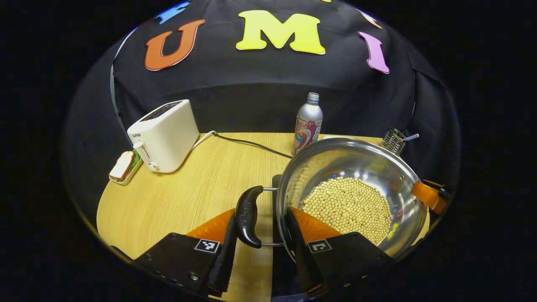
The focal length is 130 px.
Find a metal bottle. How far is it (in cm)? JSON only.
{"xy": [308, 123], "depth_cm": 27.0}
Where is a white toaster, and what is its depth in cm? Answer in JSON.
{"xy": [163, 136], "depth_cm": 23.7}
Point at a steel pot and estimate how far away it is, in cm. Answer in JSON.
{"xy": [356, 166], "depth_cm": 22.8}
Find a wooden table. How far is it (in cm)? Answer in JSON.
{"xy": [188, 197], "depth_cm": 23.9}
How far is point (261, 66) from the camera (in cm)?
39.6
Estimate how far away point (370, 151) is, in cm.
20.7
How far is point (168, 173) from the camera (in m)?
0.290
